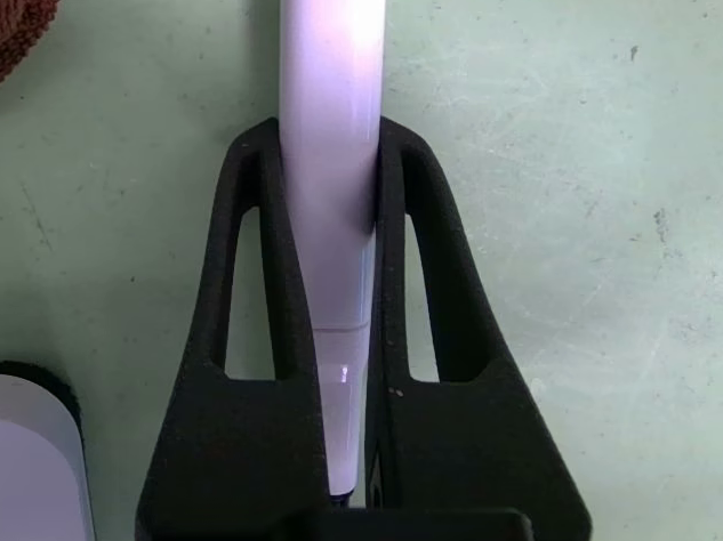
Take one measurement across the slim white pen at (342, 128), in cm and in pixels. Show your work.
Actual size ≈ 1.3 cm
Opposite edges: (280, 126), (379, 130)
Size in pixels = sqrt((379 - 280)^2 + (130 - 126)^2) = 99 px
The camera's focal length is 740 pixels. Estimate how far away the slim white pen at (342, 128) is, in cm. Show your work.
Depth = focal length * actual size / size in pixels = 740 * 1.3 / 99 = 9.7 cm
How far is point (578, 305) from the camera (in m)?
0.126
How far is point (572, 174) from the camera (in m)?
0.120
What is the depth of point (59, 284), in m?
0.118
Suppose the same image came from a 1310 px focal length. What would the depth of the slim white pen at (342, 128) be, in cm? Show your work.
Depth = focal length * actual size / size in pixels = 1310 * 1.3 / 99 = 17.2 cm
